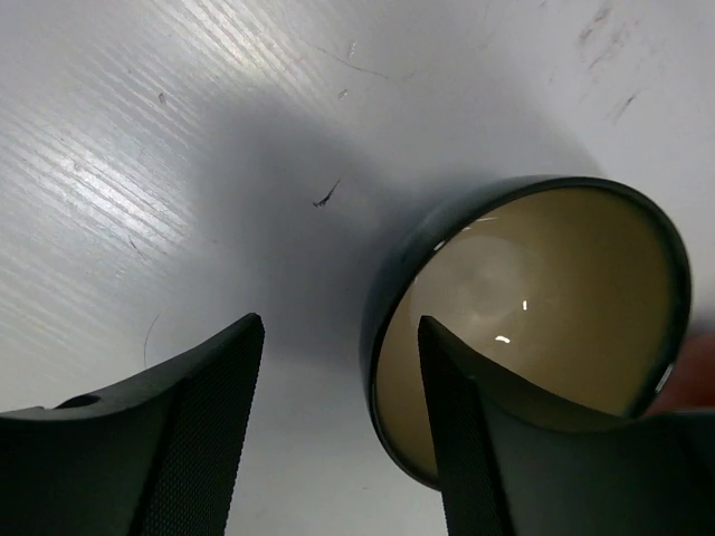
From where this photo was taken, how far away is the point at 504,36 in cm?
=> 17.4 cm.
need distance the point at 193,270 to the point at 198,19
(in cm)
=> 9.1 cm.
Which lies at a shorter distance from the camera: the point at 193,270 or the point at 198,19?
=> The point at 198,19.
Please compute the straight-line distance between the point at 321,122 and the point at 588,386. (in cm)
=> 15.6 cm.
Estimate the camera's range to the point at 450,137. (in cm)
=> 18.3 cm.
Checking: how far is the point at 98,236 from my camera right now in cm?
=> 16.4 cm.
